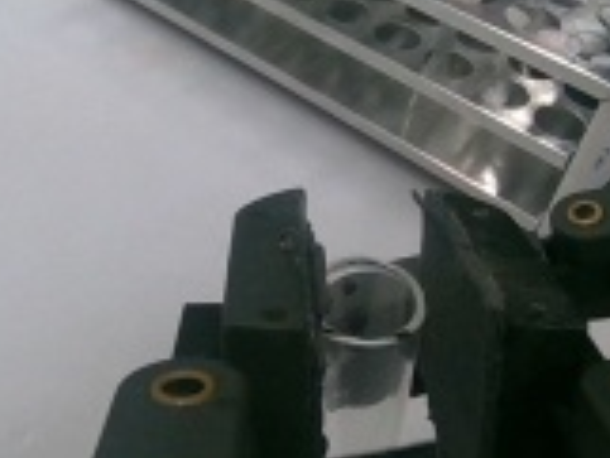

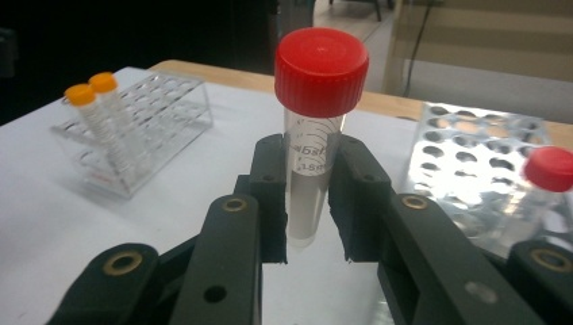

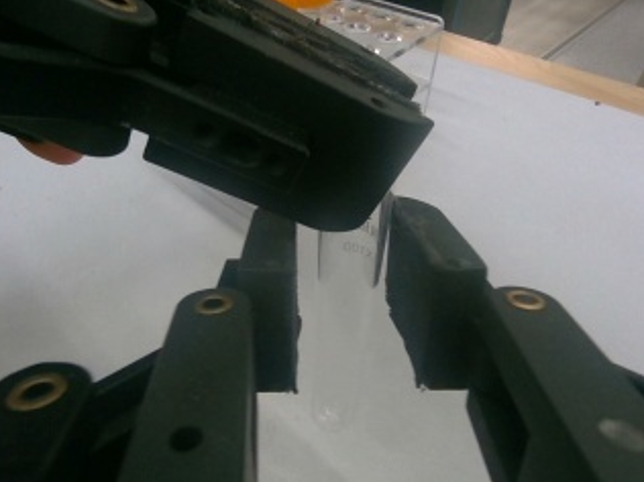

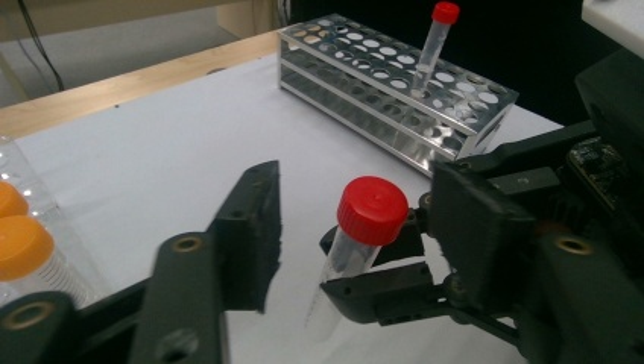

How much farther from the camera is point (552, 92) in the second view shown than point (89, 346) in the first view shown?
59.5 in.
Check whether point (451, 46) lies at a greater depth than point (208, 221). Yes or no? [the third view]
Yes.
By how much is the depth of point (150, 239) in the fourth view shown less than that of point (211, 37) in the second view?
44.2 in.
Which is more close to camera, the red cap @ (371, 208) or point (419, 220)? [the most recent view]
The red cap @ (371, 208).
